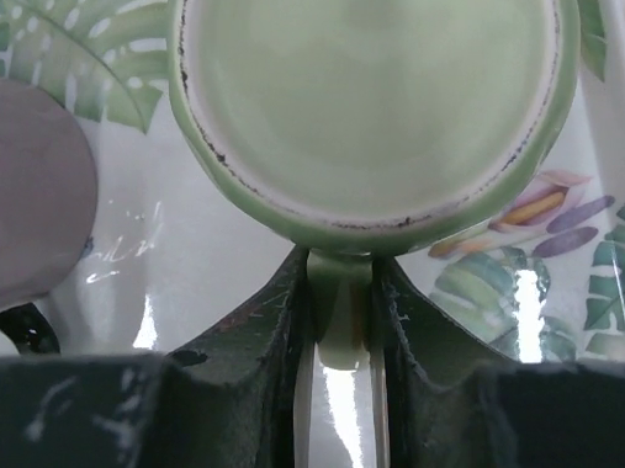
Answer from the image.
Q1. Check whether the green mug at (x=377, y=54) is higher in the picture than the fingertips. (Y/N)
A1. Y

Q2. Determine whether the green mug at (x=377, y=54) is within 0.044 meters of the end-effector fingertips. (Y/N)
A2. N

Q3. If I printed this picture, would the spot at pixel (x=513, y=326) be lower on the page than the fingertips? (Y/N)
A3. Y

